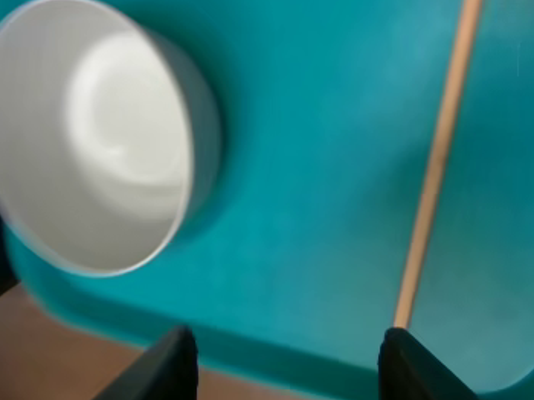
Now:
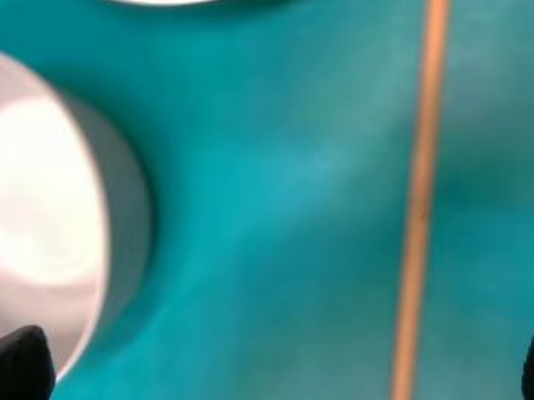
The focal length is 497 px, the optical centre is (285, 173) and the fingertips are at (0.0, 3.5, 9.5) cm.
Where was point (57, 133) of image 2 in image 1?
[149, 66]
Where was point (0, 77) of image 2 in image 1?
[104, 21]
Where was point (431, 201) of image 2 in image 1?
[449, 149]
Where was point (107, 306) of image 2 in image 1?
[192, 206]
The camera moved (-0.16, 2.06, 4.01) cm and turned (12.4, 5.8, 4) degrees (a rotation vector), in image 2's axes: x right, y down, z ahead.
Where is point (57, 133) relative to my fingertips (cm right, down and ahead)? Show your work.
In image 1: (149, 66)
Lens distortion: small
With the camera's turn undone = (149, 66) rotated by (-12.4, -5.8, -4) degrees = (93, 185)
Parallax in y = 185 - 133 = 52 px
Pixels from centre = 185 - 173 = 12 px
Depth = (focal length × move down - pixels from centre × move ahead) / parallax = (497 × 2.06 - 12 × 4.01) / 52 = (1023.82 - 48.12) / 52 = 975.7 / 52 = 18.8 cm
Right of the camera = (x - centre x) × depth / focal length = (57 - 285) × 18.8 / 497 = -8.6 cm
Down from the camera = (y - centre y) × depth / focal length = (133 - 173) × 18.8 / 497 = -1.5 cm
Offset = (right, down, depth) - fingertips = (-8.6, -1.5, 18.8) - (0.0, 3.5, 9.5) = (-8.6, -5.0, 9.3) cm
Between the fingers? no
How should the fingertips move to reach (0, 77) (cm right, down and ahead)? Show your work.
In image 1: (104, 21)
Lens distortion: small
With the camera's turn undone = (104, 21) rotated by (-12.4, -5.8, -4) degrees = (46, 144)
Parallax in y = 144 - 77 = 67 px
Pixels from centre = 144 - 173 = -29 px
Depth = (focal length × move down - pixels from centre × move ahead) / parallax = (497 × 2.06 - (-29) × 4.01) / 67 = (1023.82 - (-116.29)) / 67 = 1140.11 / 67 = 17.0 cm
Right of the camera = (x - centre x) × depth / focal length = (0 - 285) × 17.0 / 497 = -9.7 cm
Down from the camera = (y - centre y) × depth / focal length = (77 - 173) × 17.0 / 497 = -3.3 cm
Offset = (right, down, depth) - fingertips = (-9.7, -3.3, 17.0) - (0.0, 3.5, 9.5) = (-9.7, -6.8, 7.5) cm
Between the fingers? no
